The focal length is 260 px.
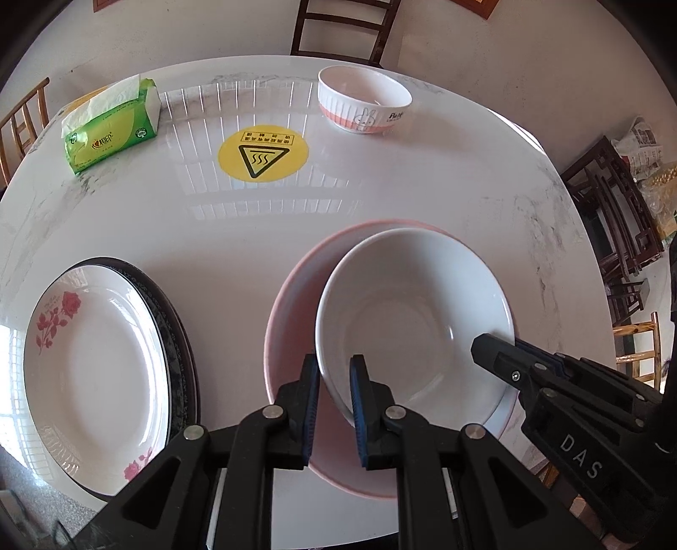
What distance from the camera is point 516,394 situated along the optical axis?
0.391ft

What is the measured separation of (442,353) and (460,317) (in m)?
0.027

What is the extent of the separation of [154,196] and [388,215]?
0.787 ft

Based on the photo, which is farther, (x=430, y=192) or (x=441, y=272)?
(x=430, y=192)

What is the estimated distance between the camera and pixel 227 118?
0.253 m

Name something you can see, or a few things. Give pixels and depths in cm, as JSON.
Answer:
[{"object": "pink bowl", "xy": [292, 334], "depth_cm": 13.2}, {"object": "white bowl", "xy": [413, 322], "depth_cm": 16.8}]

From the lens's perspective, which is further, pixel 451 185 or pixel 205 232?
pixel 451 185

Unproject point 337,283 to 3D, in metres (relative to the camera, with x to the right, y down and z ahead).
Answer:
(0.002, -0.004, 0.124)

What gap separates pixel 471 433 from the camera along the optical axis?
62 mm

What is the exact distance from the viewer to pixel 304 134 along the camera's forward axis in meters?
0.263

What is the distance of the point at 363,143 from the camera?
0.276 m

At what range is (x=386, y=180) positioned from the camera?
0.262 m

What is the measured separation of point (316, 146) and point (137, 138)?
0.755ft

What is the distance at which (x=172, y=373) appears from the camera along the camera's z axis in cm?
12.9

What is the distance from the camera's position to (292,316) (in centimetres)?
13.1

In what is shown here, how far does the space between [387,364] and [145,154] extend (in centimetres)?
33.9

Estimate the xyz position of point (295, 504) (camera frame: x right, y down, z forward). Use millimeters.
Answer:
(-30, 163, 149)
